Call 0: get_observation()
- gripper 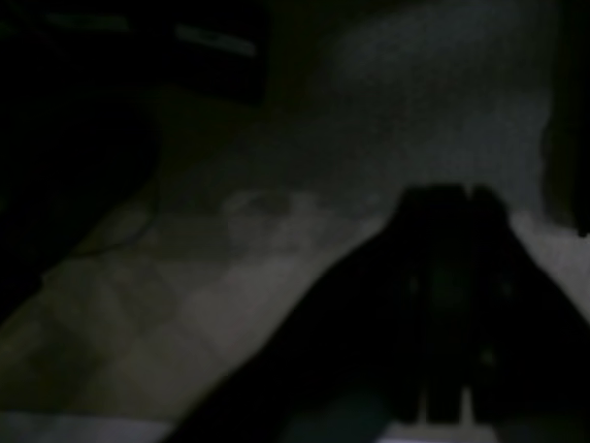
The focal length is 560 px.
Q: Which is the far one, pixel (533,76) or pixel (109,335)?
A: pixel (109,335)
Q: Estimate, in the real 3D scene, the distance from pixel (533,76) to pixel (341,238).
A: 375mm
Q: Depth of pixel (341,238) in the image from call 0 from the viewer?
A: 885mm
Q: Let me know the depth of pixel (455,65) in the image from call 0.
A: 688mm
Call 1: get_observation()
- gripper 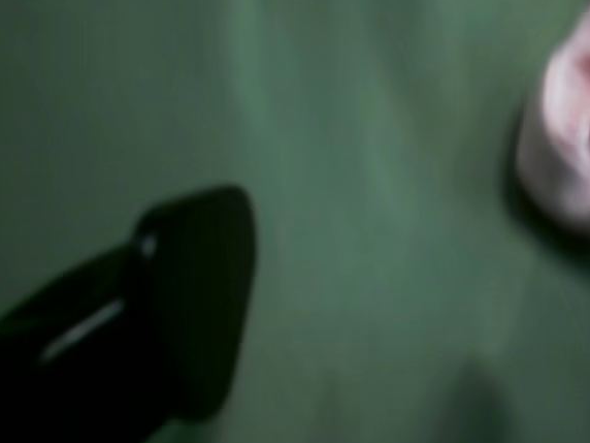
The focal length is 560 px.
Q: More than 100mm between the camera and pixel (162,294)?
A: no
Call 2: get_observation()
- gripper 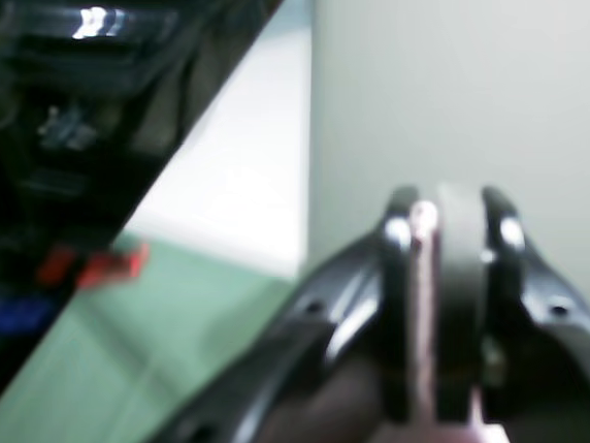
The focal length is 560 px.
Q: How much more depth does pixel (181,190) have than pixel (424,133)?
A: 261mm
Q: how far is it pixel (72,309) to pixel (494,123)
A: 443mm
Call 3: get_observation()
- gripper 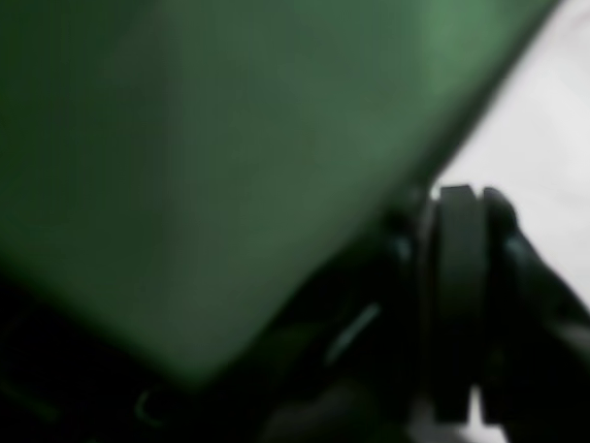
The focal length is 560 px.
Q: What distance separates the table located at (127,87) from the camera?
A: 200mm
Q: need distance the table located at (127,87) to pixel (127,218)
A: 42mm
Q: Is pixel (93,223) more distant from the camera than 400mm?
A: no
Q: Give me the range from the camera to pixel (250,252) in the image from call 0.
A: 952mm
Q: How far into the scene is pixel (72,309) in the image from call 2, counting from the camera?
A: 614mm
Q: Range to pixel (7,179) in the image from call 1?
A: 180mm
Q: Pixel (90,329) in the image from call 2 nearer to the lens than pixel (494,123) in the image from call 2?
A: no
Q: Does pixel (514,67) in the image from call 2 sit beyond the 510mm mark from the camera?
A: no
